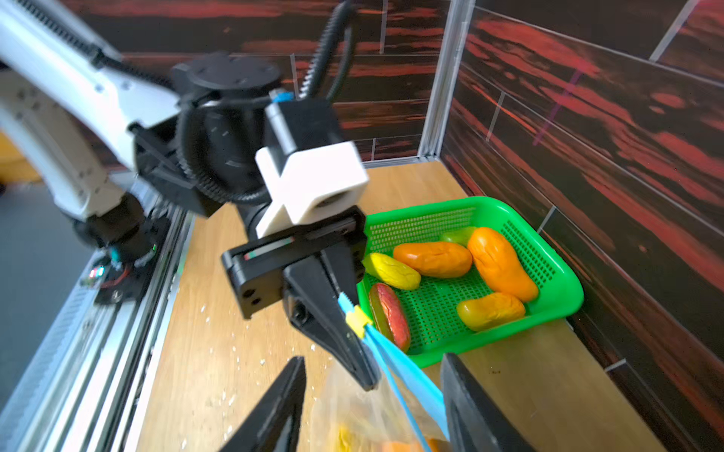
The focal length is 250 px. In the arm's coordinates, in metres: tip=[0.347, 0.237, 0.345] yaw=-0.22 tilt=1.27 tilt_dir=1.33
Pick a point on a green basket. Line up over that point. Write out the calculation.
Green basket: at (441, 335)
Going straight down, the gripper lands: below the image
Gap right in the image ≈ 0.157 m
Gap up in the image ≈ 0.162 m
Image right, in the arm's axes = (cos(yaw), sin(yaw)) = (cos(-0.22), sin(-0.22)) = (0.976, -0.218)
Image up, in the arm's axes = (-sin(yaw), cos(yaw)) = (0.218, 0.976)
Move = gap right * image right + gap up * image up = 0.157 * (0.976, -0.218) + 0.162 * (0.218, 0.976) = (0.189, 0.124) m
New position = tip + move = (0.347, 0.237) + (0.189, 0.124) = (0.536, 0.361) m
Distance to move = sqrt(0.189^2 + 0.124^2) = 0.226 m
Lined up already (within 0.02 m)? 0.226 >= 0.02, so no
